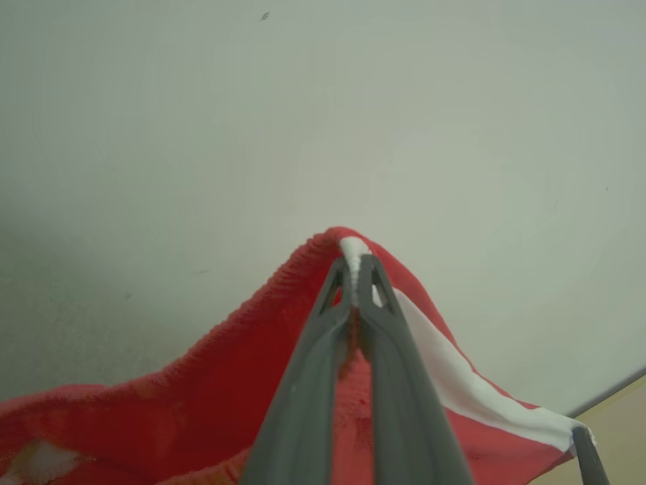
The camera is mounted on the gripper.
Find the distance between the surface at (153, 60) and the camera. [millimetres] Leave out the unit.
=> 319
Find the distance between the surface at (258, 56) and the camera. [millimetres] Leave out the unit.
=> 327
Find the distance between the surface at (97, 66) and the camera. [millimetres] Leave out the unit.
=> 316
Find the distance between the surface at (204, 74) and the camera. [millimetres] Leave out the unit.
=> 328
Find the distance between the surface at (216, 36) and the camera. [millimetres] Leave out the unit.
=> 320
